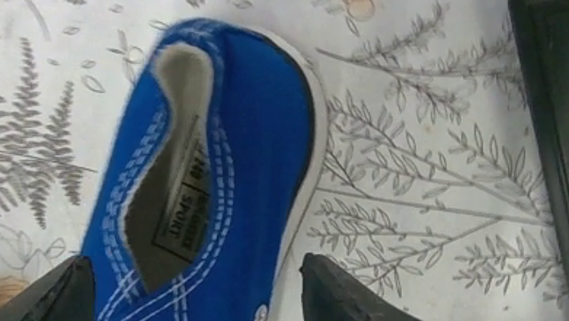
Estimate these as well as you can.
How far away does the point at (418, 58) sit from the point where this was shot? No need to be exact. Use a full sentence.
The camera is separated from the point at (418, 58) by 9 inches.
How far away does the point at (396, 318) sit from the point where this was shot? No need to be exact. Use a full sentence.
The camera is separated from the point at (396, 318) by 4 inches.
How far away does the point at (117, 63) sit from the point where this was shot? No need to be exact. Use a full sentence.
The camera is separated from the point at (117, 63) by 9 inches.
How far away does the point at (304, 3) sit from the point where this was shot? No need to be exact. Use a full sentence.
The camera is separated from the point at (304, 3) by 9 inches.
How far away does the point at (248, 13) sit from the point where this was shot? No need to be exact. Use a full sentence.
The camera is separated from the point at (248, 13) by 9 inches.
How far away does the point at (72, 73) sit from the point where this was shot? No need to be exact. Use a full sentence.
The camera is separated from the point at (72, 73) by 10 inches.
